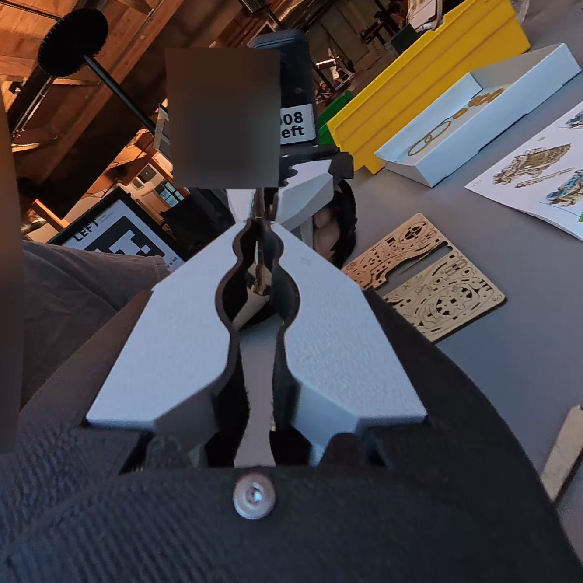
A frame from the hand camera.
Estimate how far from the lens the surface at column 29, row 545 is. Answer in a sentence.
The surface at column 29, row 545 has a depth from the camera of 4.7 centimetres.
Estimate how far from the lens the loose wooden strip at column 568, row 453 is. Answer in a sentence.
The loose wooden strip at column 568, row 453 has a depth from the camera of 14.6 centimetres.
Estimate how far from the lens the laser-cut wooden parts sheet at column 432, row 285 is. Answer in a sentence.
The laser-cut wooden parts sheet at column 432, row 285 has a depth from the camera of 26.6 centimetres.
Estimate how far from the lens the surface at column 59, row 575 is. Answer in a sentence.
The surface at column 59, row 575 has a depth from the camera of 4.5 centimetres.
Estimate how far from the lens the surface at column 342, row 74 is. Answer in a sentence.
The surface at column 342, row 74 has a depth from the camera of 421.5 centimetres.
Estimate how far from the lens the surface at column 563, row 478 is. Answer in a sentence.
The surface at column 563, row 478 has a depth from the camera of 14.2 centimetres.
